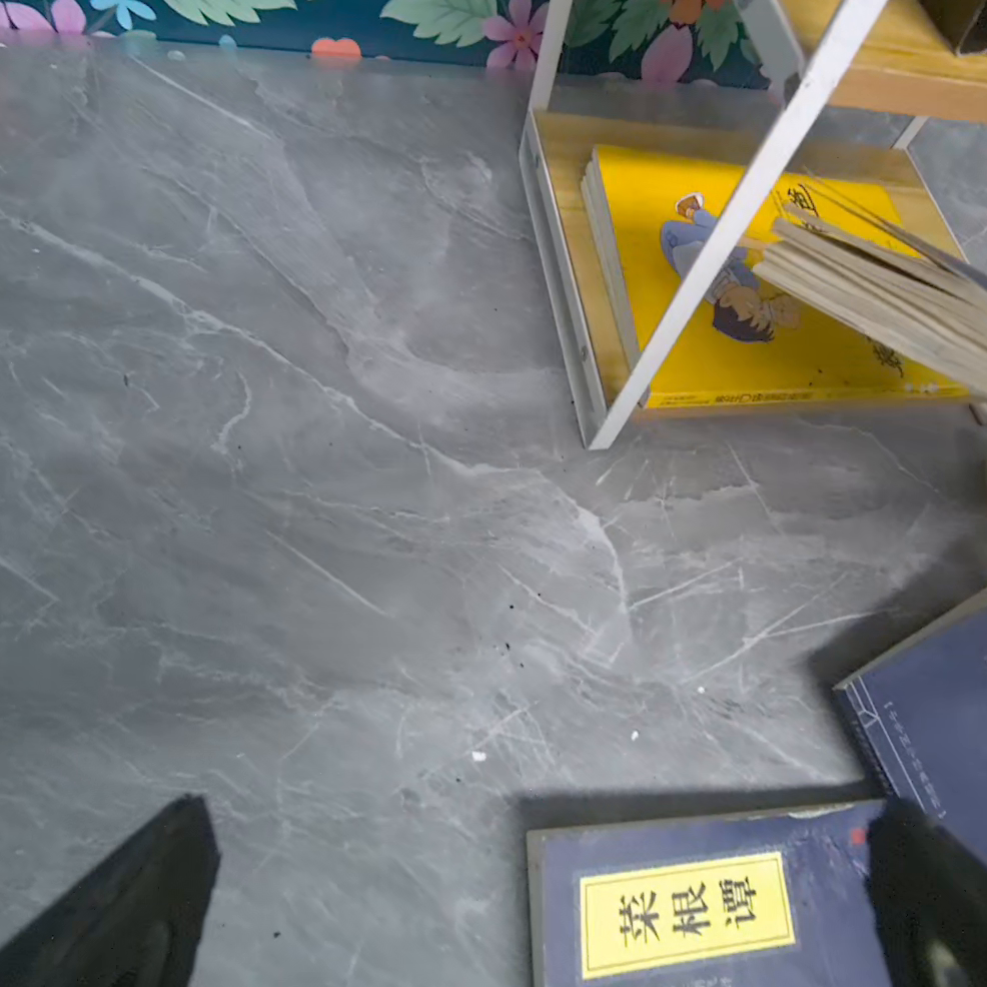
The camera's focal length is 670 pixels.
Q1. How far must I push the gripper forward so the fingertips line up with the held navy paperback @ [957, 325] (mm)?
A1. 133 millimetres

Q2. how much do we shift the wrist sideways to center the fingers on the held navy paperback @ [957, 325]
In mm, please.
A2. 121 millimetres right

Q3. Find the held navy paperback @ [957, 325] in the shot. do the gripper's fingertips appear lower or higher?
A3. lower

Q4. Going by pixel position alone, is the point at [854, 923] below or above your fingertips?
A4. below

